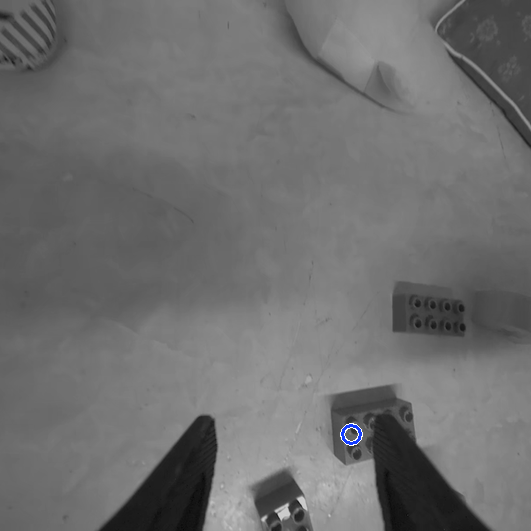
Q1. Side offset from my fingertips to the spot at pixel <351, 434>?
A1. Right by 4.2cm.

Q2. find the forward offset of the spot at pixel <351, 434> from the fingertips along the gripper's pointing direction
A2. ~7.9cm.

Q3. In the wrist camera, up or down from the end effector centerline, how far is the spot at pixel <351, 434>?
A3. Down by 11.5cm.

